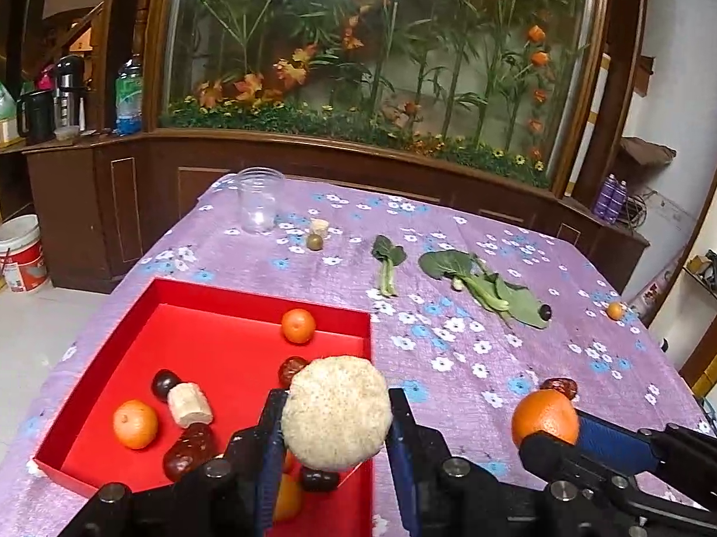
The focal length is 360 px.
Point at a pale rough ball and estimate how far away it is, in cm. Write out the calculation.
Position in the image: (337, 413)
Endpoints: (280, 423), (390, 406)
Span in pixels = sqrt((390 - 280)^2 + (423 - 406)^2) = 111 px
Real span: about 3.2 cm
Depth = focal length * real span / span in pixels = 360 * 3.2 / 111 = 10.4 cm
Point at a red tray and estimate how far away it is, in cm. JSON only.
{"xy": [222, 321], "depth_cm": 35.9}
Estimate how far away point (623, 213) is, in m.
1.297
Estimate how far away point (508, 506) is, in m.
0.066
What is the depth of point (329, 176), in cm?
133.9
